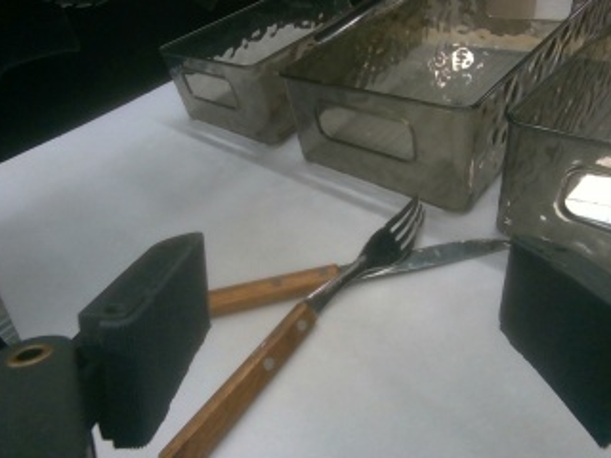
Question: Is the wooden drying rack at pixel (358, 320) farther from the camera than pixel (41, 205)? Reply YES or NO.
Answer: wooden drying rack not found

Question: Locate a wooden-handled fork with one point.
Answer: (333, 281)

